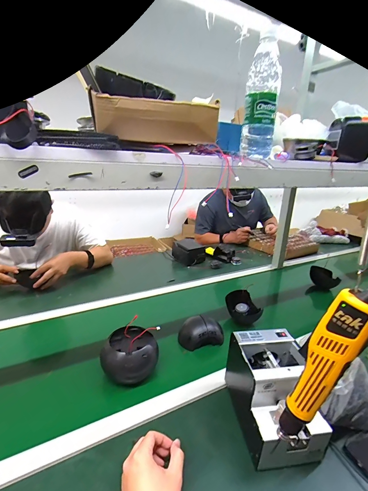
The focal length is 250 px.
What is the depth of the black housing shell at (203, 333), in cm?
72.4
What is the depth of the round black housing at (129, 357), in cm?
60.8
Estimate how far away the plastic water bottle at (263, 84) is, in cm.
51.9
